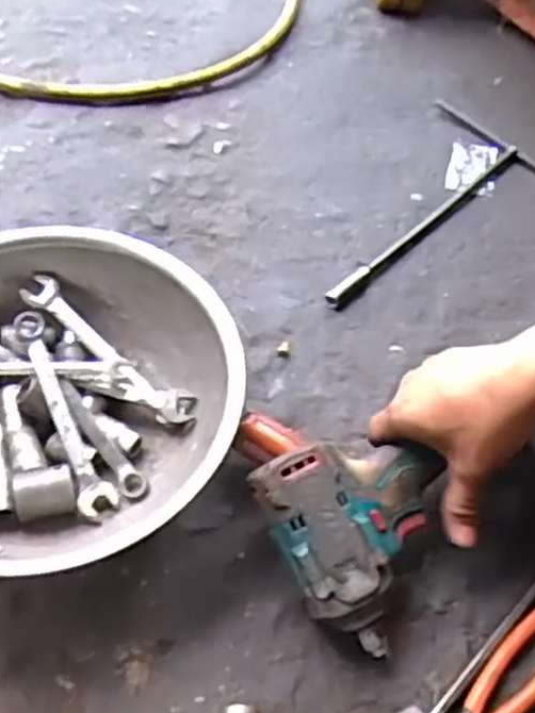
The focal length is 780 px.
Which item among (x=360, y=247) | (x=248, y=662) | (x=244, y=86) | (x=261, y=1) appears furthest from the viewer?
(x=261, y=1)

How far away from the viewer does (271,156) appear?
0.785 metres

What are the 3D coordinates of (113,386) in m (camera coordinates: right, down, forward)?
(-0.115, 0.023, 0.581)

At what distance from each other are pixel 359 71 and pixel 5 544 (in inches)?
25.12

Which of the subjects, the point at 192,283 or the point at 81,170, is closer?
the point at 192,283

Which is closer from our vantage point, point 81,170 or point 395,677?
point 395,677

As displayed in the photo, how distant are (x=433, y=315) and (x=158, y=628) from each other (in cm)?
35.2

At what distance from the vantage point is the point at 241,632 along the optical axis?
20.49 inches

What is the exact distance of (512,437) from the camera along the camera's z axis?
0.480 m

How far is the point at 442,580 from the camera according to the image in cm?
55.1

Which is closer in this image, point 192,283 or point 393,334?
point 192,283

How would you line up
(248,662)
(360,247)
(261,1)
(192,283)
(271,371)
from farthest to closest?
(261,1)
(360,247)
(271,371)
(192,283)
(248,662)

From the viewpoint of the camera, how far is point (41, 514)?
53.4 cm

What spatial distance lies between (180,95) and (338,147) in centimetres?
17.5

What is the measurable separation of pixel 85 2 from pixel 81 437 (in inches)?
23.35

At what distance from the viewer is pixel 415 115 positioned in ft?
2.738

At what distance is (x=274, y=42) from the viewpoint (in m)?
0.886

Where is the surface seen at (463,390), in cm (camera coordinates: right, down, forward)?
(12.1, 2.1, 48.7)

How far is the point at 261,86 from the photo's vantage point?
2.799ft

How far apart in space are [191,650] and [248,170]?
45.8 cm

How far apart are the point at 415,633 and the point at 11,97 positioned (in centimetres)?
64.0

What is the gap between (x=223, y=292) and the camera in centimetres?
68.0

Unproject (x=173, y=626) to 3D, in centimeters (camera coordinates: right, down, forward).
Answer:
(-6.4, 18.3, 52.6)
